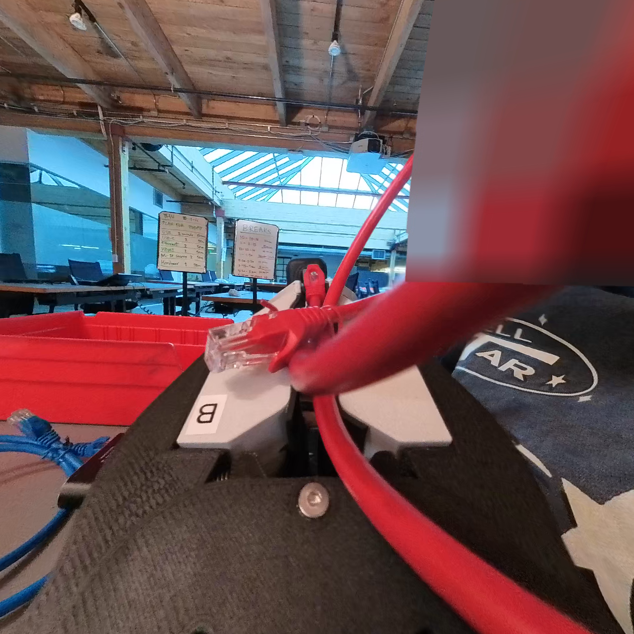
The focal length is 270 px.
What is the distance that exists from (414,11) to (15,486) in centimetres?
346.3

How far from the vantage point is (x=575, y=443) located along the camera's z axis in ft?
0.417

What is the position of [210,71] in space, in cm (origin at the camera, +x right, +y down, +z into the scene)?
(-133.3, -307.7, 333.0)

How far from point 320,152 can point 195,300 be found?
3.335m

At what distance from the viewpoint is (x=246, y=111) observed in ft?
12.925

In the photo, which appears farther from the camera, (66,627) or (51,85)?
(51,85)

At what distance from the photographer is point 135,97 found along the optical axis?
12.603 ft

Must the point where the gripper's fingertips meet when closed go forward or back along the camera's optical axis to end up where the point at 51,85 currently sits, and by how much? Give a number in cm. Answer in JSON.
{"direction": "forward", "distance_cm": 360.8}

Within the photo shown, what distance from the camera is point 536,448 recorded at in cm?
13.8

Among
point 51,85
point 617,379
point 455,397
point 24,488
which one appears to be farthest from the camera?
point 51,85

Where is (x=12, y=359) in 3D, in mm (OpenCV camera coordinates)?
(-322, 44, 281)

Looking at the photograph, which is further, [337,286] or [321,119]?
[321,119]

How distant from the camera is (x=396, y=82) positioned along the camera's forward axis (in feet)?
10.776

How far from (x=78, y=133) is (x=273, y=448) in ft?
19.311

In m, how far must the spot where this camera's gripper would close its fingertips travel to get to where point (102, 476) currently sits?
0.107

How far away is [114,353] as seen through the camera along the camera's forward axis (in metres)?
0.281

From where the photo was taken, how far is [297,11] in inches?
99.72

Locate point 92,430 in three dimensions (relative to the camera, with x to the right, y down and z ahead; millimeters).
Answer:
(-247, 126, 294)

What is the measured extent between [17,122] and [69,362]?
6097 mm

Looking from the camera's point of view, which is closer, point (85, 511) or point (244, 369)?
point (85, 511)

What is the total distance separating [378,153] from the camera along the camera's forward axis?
3.385m

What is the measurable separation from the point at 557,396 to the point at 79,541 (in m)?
0.216

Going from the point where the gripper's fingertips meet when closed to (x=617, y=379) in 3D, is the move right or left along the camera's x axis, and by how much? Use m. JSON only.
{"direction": "right", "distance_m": 0.162}

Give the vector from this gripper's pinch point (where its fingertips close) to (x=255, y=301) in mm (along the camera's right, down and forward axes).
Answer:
(-383, -87, 1524)

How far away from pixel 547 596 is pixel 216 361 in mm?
81

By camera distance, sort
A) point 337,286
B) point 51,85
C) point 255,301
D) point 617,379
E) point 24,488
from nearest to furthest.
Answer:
point 337,286 < point 617,379 < point 24,488 < point 255,301 < point 51,85

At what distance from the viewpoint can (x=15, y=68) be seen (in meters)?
3.473
